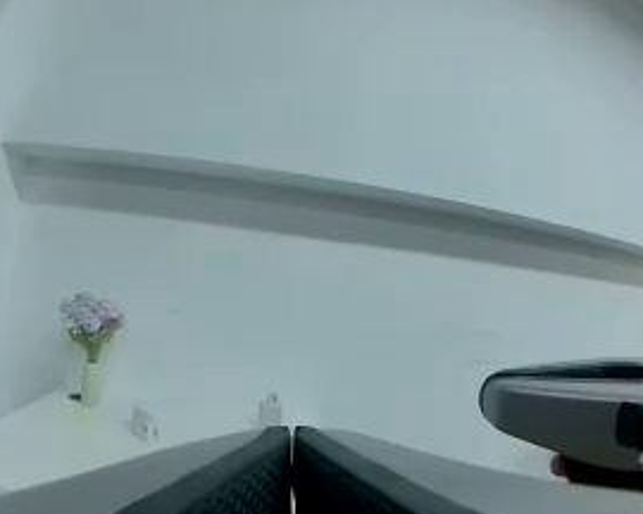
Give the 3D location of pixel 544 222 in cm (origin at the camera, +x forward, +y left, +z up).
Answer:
(121.1, -80.8, 12.2)

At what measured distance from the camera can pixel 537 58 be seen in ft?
4.279

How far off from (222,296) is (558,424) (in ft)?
3.442

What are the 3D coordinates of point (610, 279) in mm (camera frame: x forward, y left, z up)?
(1468, -1356, -110)

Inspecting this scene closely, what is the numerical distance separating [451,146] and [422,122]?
12.4 cm

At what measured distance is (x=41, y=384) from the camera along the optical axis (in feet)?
3.054

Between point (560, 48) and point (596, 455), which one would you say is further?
point (560, 48)

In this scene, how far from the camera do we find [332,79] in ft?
3.541

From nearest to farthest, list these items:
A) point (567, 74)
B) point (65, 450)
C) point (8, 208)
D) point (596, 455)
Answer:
1. point (596, 455)
2. point (65, 450)
3. point (8, 208)
4. point (567, 74)

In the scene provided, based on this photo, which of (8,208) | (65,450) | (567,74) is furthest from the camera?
(567,74)

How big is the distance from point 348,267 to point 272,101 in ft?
1.918

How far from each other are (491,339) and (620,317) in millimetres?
801

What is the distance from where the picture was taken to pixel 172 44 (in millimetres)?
982

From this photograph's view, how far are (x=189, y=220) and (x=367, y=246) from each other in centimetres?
59.7

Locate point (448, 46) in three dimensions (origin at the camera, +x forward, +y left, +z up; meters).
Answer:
(1.200, -0.485, 0.778)

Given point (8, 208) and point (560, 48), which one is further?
point (560, 48)

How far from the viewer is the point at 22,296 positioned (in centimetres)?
94.9

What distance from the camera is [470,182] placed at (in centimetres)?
114.6

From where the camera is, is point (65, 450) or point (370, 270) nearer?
point (65, 450)

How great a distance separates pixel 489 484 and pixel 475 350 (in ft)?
4.396

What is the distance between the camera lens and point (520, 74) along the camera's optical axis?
4.150ft

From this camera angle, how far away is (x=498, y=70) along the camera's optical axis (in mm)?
1241

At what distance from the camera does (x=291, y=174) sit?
104.0 centimetres
